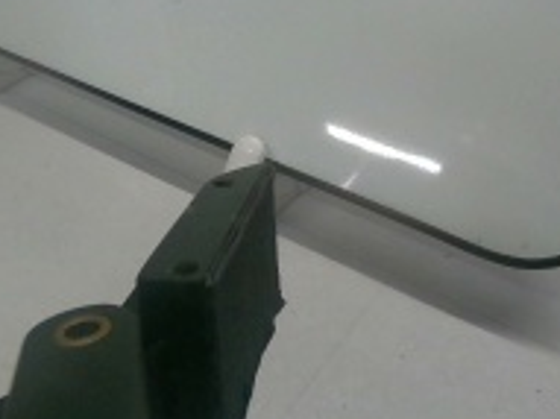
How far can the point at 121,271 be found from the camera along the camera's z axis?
0.764ft

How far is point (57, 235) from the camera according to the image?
0.820ft

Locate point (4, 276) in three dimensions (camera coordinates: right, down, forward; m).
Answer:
(-0.094, 0.023, 0.239)

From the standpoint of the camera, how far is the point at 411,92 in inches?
7.48

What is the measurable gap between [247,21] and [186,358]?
16.9cm

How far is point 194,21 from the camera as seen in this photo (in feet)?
0.776

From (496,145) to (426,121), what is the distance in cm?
2.3

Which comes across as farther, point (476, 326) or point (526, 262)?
point (476, 326)

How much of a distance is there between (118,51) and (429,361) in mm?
167

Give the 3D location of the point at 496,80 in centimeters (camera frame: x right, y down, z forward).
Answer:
(6.3, -3.7, 17.5)

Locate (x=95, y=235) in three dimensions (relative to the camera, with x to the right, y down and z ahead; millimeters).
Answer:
(-66, 9, 247)

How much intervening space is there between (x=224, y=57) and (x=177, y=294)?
169mm

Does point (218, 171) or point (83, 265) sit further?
point (218, 171)

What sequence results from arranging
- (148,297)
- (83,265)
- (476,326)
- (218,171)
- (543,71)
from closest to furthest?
(148,297) → (543,71) → (476,326) → (83,265) → (218,171)

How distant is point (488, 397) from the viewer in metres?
0.178

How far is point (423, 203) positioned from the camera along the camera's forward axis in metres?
0.189

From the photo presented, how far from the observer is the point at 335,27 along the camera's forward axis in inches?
8.03

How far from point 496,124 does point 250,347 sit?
117 mm

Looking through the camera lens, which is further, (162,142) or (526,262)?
(162,142)

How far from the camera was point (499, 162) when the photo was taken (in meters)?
0.176

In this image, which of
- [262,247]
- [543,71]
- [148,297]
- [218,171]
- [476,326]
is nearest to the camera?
[148,297]

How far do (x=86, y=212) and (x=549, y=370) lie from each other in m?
0.176

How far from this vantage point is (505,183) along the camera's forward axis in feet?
0.575
